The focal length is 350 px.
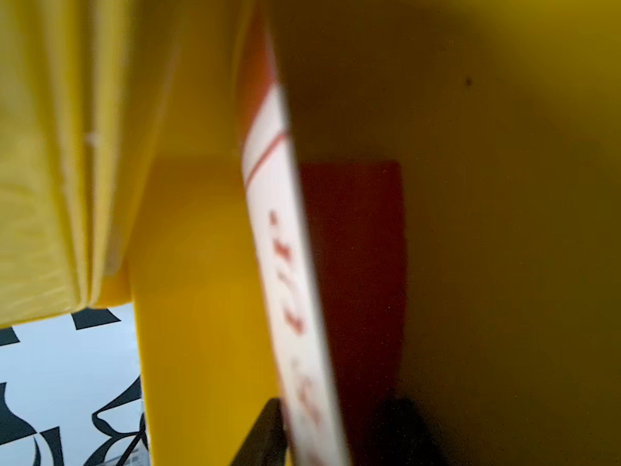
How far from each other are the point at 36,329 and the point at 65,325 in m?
0.034

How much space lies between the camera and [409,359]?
0.087 metres

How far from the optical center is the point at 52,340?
1.941 ft

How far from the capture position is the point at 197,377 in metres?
0.117

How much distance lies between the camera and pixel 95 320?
24.28 inches

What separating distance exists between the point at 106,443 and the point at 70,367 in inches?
6.77

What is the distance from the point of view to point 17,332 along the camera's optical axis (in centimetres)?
56.4

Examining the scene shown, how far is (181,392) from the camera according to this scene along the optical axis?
115mm

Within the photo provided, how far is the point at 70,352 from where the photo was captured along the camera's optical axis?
2.010ft

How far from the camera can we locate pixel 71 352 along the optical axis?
612 millimetres

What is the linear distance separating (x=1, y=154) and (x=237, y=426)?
0.098 m

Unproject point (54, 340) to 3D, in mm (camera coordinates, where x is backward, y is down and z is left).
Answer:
(-594, 153, 391)

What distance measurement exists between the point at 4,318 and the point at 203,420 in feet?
0.280

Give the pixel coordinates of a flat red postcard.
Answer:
(364,245)

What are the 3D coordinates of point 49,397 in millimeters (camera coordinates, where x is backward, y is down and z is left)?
(-617, 244, 412)
